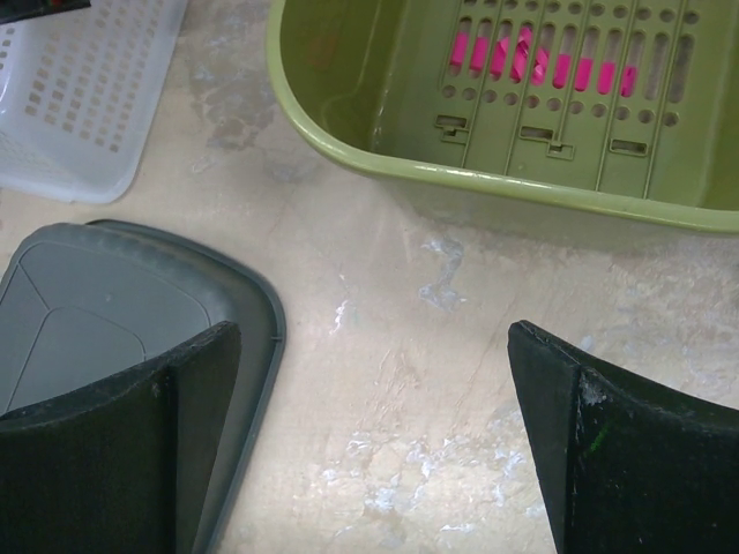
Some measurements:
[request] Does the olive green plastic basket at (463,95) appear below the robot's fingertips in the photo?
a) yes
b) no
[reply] b
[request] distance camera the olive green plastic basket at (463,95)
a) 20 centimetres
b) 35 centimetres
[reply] b
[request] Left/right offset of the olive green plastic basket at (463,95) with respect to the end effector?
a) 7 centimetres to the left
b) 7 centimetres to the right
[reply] b
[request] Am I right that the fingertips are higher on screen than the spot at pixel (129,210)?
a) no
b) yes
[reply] a
